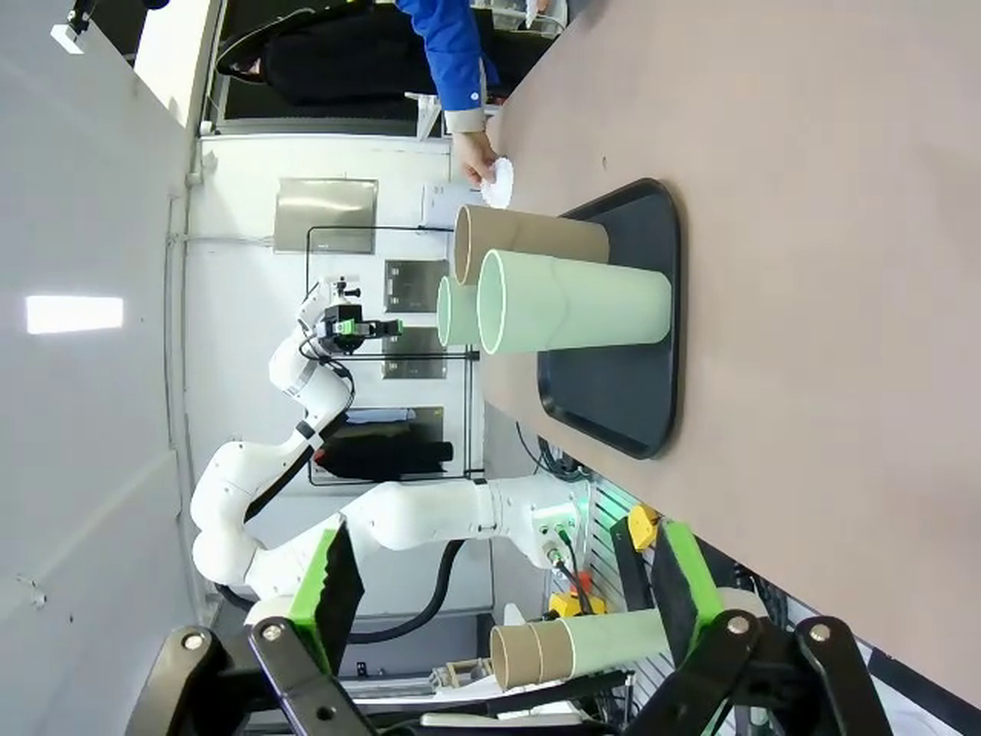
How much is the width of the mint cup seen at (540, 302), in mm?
71 millimetres

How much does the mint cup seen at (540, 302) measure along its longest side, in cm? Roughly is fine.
17 centimetres

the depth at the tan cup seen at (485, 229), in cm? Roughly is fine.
54 centimetres

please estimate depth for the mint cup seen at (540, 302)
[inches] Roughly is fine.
17 inches

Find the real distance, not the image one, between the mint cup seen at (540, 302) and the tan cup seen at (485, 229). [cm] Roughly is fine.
15 centimetres

